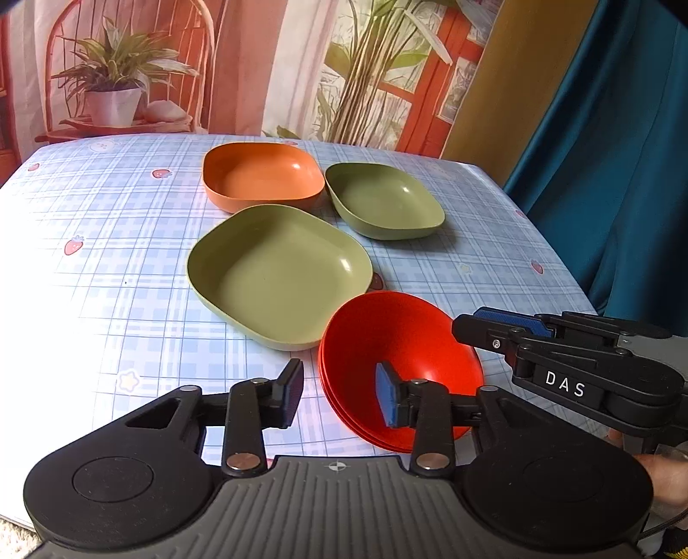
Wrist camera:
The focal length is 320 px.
the depth at the worktop at (108, 240)?
(a) 5.0 in (b) 10.0 in
-> b
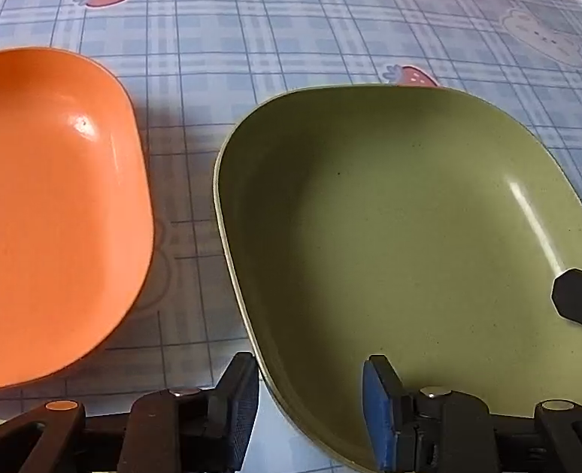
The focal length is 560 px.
the depth at the point at (365, 102)?
(a) 8.5 in (b) 89.8 in (c) 40.9 in (d) 18.7 in
-> a
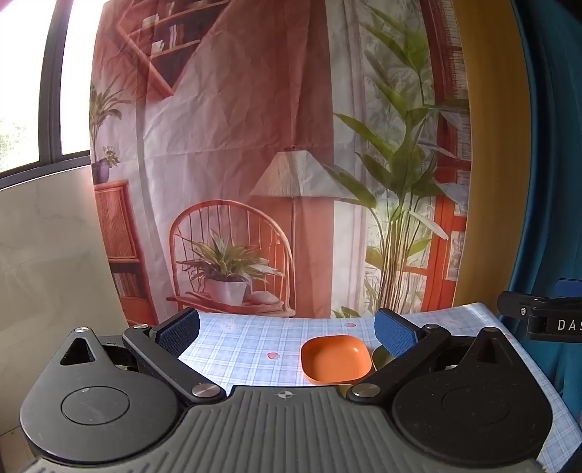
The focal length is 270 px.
the depth at the point at (78, 269)?
(a) 74.2 in (b) 34.2 in
-> b
